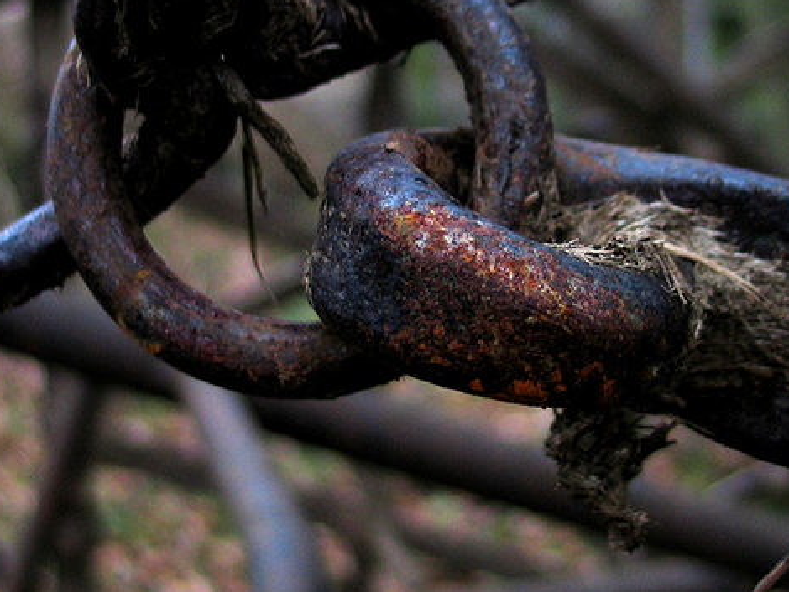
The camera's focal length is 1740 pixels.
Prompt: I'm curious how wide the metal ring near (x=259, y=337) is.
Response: ~62 mm

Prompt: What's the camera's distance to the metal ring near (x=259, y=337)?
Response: ~215 mm

